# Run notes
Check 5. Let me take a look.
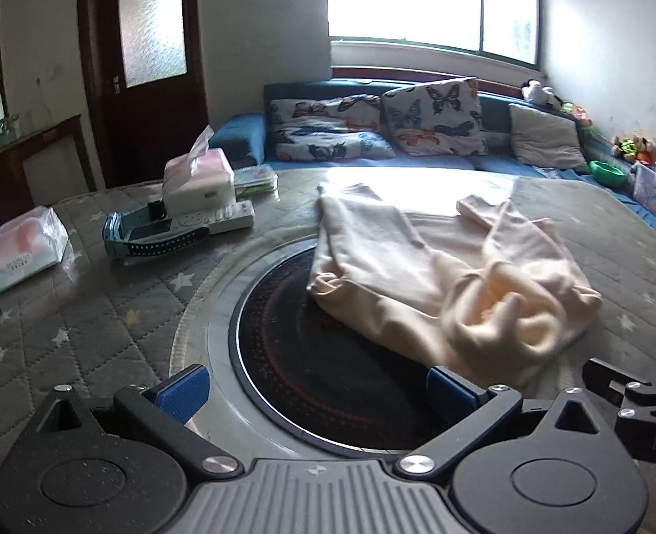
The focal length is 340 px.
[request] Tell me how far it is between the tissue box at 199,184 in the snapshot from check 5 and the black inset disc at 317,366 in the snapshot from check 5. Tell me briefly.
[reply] roughly 271 mm
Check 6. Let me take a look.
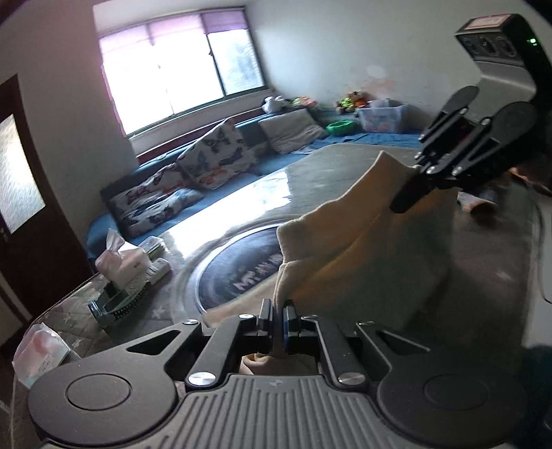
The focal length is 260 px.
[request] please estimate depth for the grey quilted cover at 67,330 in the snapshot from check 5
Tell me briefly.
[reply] 240 mm or so.
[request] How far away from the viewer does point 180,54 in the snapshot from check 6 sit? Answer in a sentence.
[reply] Its depth is about 2286 mm.
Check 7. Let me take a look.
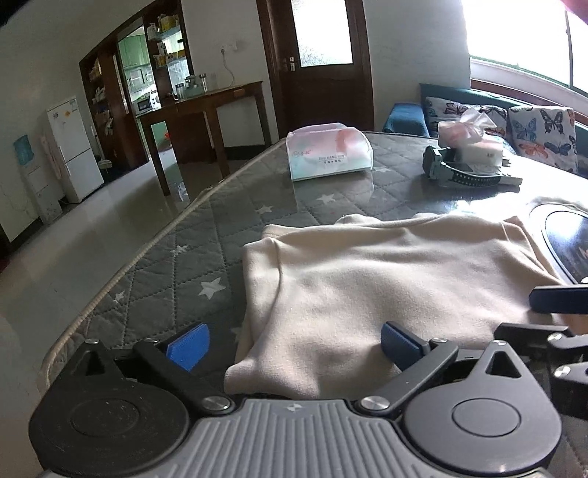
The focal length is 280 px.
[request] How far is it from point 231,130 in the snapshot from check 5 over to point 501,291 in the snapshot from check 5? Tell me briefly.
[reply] Close to 1466 mm.
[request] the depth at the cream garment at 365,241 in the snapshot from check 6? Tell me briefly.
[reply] 177 mm from the camera.
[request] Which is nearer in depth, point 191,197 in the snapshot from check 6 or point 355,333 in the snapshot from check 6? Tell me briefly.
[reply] Closer: point 355,333 in the snapshot from check 6
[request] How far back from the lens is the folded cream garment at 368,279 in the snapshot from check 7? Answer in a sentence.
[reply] The folded cream garment at 368,279 in the snapshot from check 7 sits about 187 mm away.
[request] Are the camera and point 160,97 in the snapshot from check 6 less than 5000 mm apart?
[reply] Yes.
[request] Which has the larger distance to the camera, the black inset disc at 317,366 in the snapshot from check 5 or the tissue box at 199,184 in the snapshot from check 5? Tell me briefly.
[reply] The tissue box, by depth.
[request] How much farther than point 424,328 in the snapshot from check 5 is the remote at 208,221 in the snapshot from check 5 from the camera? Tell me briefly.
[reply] By about 141 mm.
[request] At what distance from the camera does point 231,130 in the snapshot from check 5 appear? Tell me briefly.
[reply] Looks like 1400 mm.
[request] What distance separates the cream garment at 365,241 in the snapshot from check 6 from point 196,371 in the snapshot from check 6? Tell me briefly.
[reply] Approximately 148 mm.
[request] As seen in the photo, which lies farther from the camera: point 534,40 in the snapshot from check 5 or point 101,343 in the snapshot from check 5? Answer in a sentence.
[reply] That would be point 534,40 in the snapshot from check 5.
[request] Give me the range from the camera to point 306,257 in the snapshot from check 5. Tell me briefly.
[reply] Somewhere near 337 mm.
